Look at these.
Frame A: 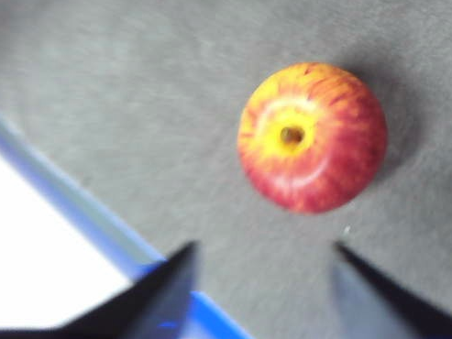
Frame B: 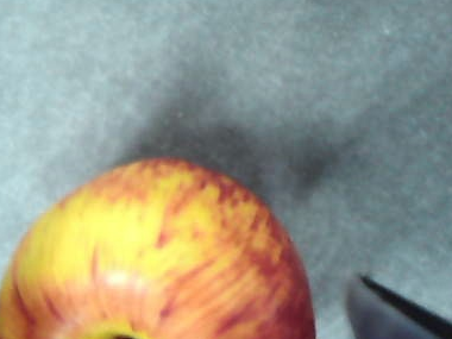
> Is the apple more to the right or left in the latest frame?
Left.
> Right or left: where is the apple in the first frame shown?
Right.
